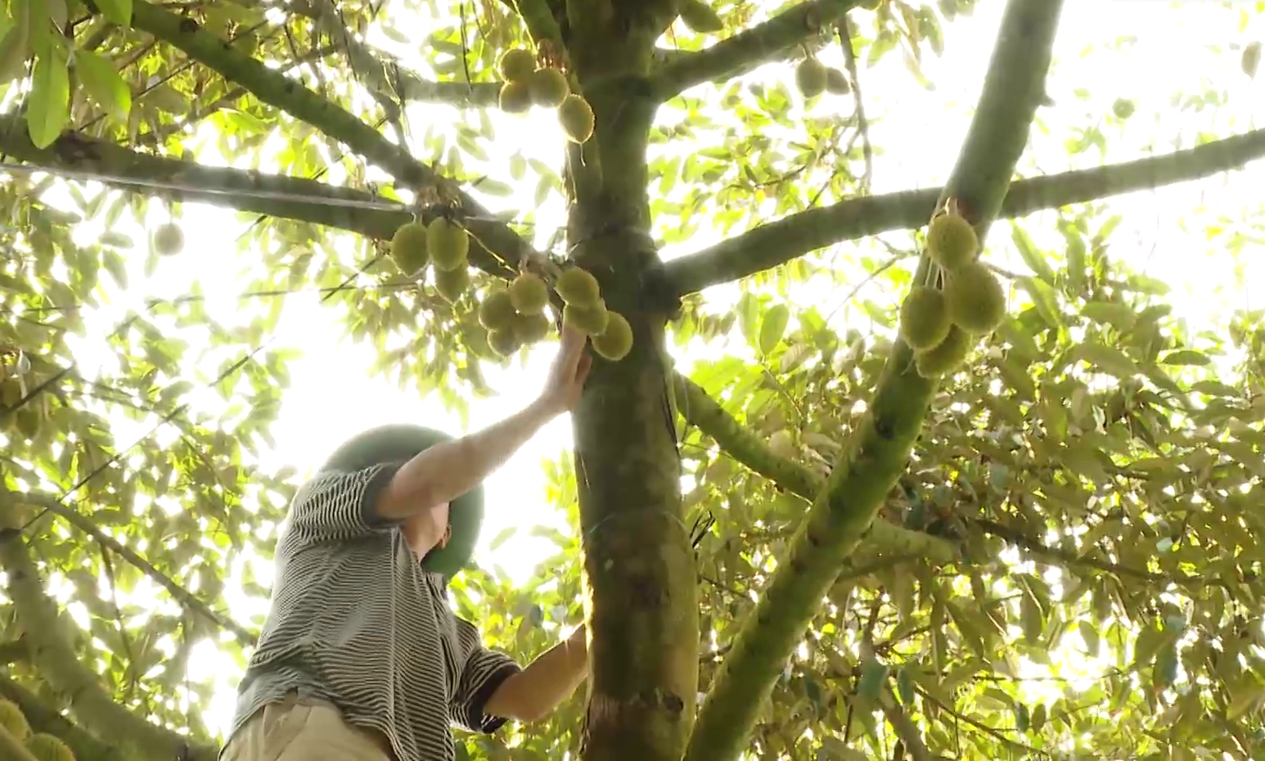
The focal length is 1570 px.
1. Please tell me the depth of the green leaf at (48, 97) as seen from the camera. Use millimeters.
It's 1810 millimeters away.
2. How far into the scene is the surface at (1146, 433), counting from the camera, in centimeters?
254.6 centimeters, roughly.
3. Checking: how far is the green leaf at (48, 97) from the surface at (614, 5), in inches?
Straight line: 39.7 inches.
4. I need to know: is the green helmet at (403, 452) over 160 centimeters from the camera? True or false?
true
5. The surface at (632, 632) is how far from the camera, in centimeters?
It's 192.3 centimeters away.
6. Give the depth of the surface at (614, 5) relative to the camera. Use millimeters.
2533 millimeters or so.
